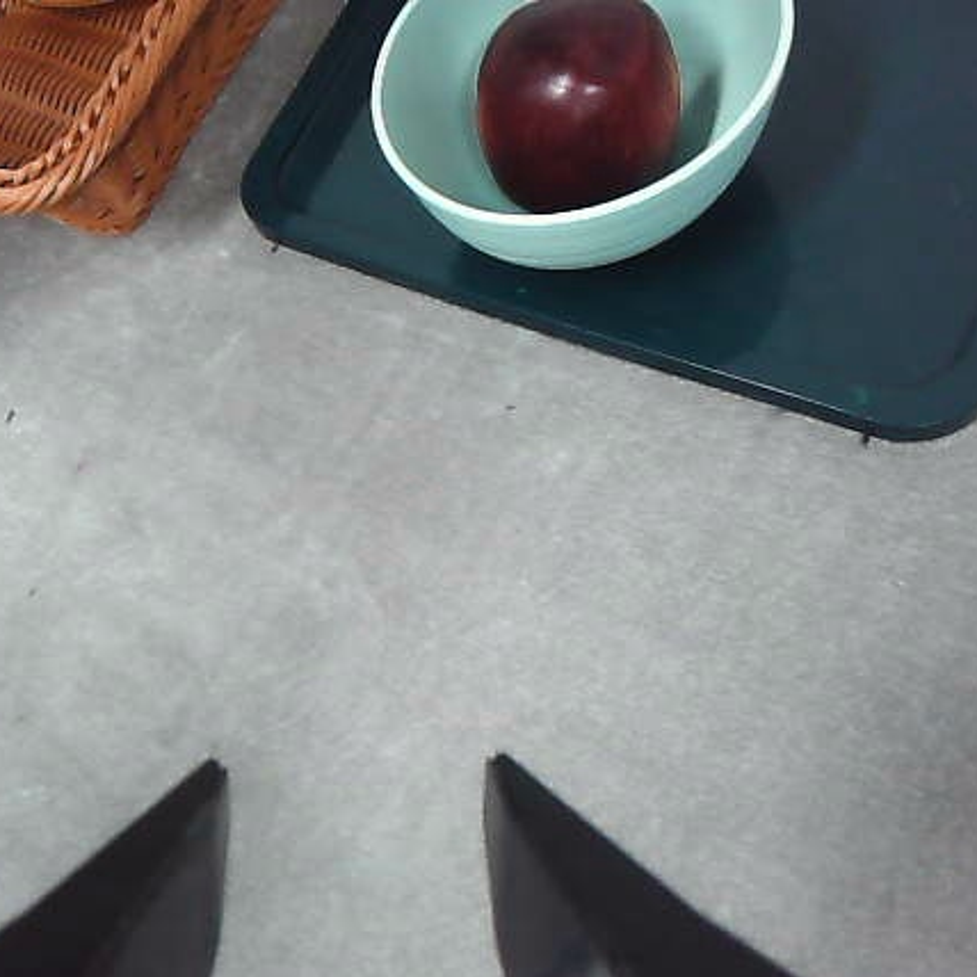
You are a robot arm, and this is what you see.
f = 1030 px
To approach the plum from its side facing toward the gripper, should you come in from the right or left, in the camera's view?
left
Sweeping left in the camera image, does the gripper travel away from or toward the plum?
away from
